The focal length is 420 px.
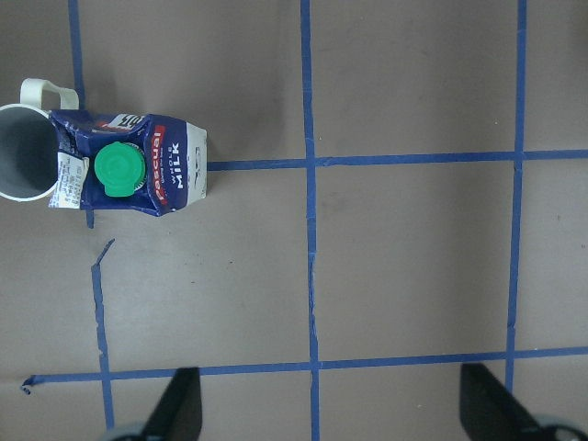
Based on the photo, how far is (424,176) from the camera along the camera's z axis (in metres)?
0.485

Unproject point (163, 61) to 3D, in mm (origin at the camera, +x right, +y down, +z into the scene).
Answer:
(-146, -168, 455)

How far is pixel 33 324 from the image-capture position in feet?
1.595

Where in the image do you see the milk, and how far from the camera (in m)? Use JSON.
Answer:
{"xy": [129, 170], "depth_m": 0.279}

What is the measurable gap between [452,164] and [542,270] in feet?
0.561

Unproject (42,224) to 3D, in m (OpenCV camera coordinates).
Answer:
(-0.286, 0.008, 0.472)

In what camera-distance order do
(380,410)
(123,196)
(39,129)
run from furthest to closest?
(380,410)
(39,129)
(123,196)

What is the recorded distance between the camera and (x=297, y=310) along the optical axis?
0.499 metres

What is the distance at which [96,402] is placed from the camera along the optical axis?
50.2cm

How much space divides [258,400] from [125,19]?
45.5 centimetres

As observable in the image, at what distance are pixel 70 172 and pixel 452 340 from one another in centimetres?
44.7

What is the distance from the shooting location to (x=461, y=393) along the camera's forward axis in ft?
0.472

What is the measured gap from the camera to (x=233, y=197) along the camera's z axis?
1.569 feet

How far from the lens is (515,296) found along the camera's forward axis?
0.509 metres

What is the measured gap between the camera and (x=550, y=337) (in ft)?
1.701

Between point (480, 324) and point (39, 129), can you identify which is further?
point (480, 324)

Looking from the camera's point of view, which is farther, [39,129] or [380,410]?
[380,410]

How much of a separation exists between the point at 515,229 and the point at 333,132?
0.799 feet
